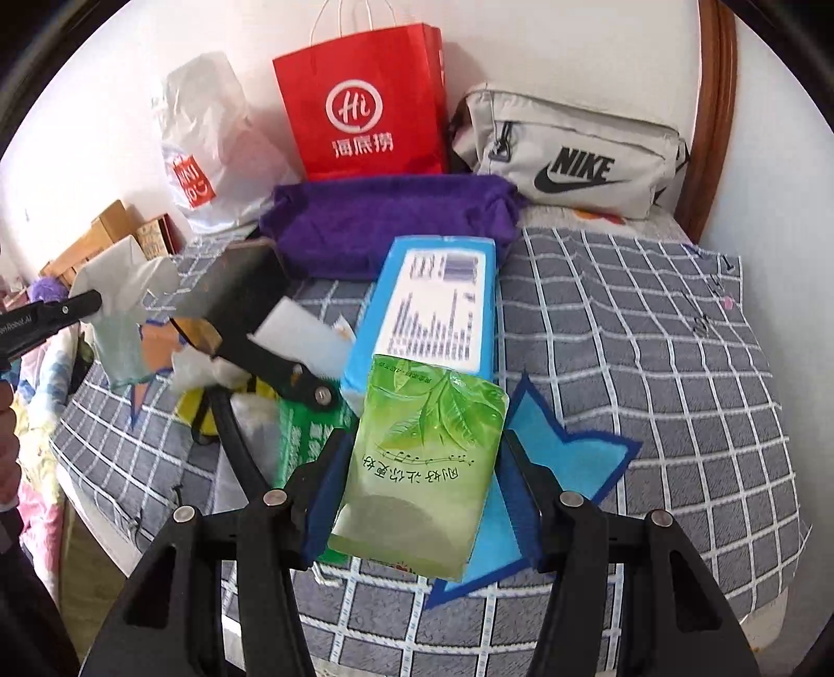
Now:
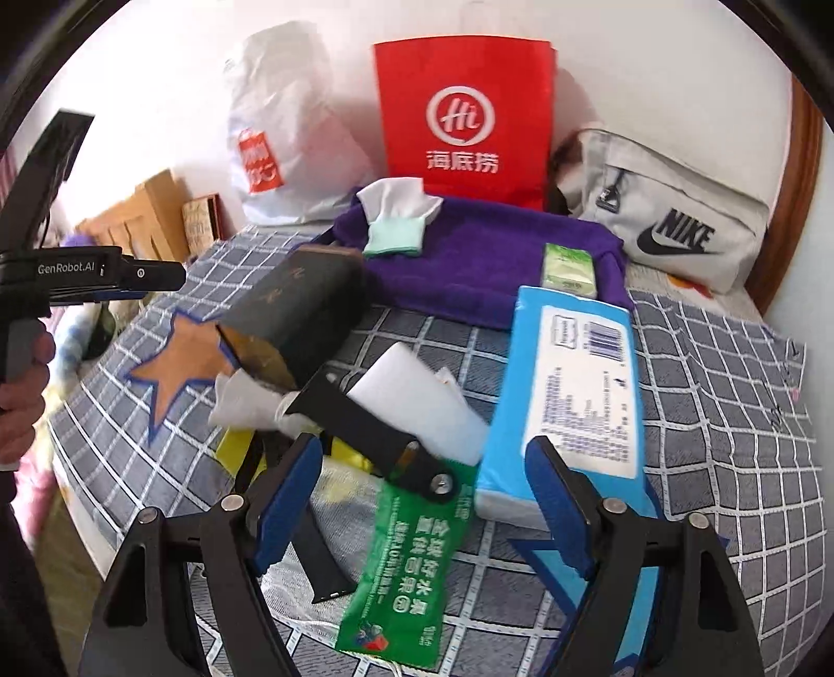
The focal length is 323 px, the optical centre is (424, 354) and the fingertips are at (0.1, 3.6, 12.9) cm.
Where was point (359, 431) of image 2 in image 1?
[263, 366]
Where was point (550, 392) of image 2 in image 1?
[401, 312]
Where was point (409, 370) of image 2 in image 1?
[298, 315]
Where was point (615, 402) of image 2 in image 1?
[461, 313]
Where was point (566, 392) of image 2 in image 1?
[415, 310]
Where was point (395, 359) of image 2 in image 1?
[287, 308]
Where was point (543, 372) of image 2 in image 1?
[397, 299]
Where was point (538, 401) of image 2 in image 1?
[390, 321]
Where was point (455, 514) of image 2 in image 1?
[340, 422]
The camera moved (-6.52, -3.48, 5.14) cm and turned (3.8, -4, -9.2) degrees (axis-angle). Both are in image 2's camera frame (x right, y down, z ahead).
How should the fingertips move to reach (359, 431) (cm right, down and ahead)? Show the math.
In image 1: (263, 366)
Lens distortion: too large to triangulate
Depth by eye ≈ 15.2 cm
Right of the camera ≈ -3.1 cm
Down from the camera ≈ 3.8 cm
Offset = (right, down, depth) − fingertips = (-3.1, 3.8, 15.2) − (0.1, 3.6, 12.9) = (-3.2, 0.2, 2.3) cm
Between the fingers? no
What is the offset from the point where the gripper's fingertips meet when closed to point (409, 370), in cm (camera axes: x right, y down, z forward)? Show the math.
In image 1: (298, 315)
Lens distortion: too large to triangulate
Depth by eye ≈ 17.3 cm
Right of the camera = (x − centre x) × depth ÷ focal length = (409 − 424) × 17.3 ÷ 323 = -0.8 cm
Down from the camera = (y − centre y) × depth ÷ focal length = (370 − 354) × 17.3 ÷ 323 = 0.9 cm
Offset = (right, down, depth) − fingertips = (-0.8, 0.9, 17.3) − (0.1, 3.6, 12.9) = (-0.9, -2.7, 4.4) cm
Between the fingers? no
